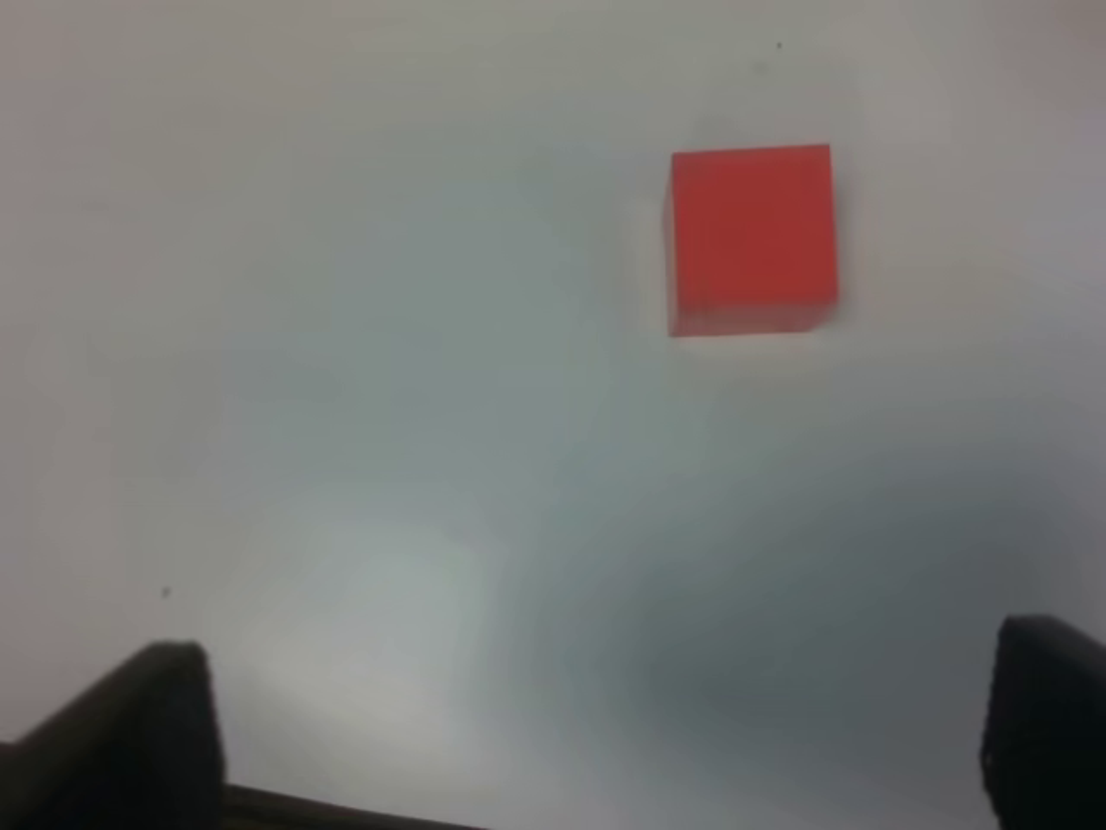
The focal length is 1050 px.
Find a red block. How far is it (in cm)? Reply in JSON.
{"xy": [750, 234], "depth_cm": 26.7}
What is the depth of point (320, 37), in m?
0.318
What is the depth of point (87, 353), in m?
0.303
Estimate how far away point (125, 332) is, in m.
0.304
